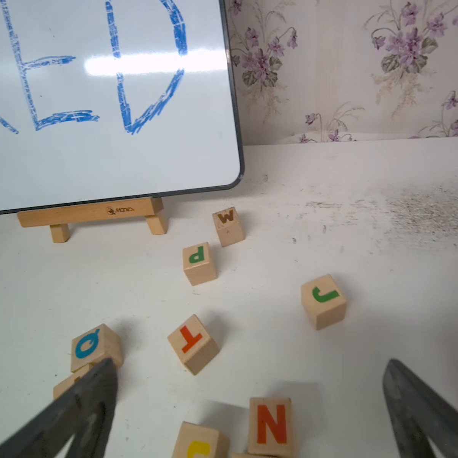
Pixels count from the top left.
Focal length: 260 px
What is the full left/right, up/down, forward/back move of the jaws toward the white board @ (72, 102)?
0.210 m left; 0.076 m up; 0.266 m forward
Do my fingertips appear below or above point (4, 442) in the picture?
Above
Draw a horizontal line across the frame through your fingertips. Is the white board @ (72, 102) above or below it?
Above
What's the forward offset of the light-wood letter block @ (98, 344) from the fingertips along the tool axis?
About 0.096 m
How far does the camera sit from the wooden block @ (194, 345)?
About 0.211 m
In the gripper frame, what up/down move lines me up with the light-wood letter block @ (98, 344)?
0.099 m down
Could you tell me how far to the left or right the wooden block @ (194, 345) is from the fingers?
0.046 m left
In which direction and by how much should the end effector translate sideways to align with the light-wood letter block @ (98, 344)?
0.135 m left
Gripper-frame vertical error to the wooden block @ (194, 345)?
0.088 m down
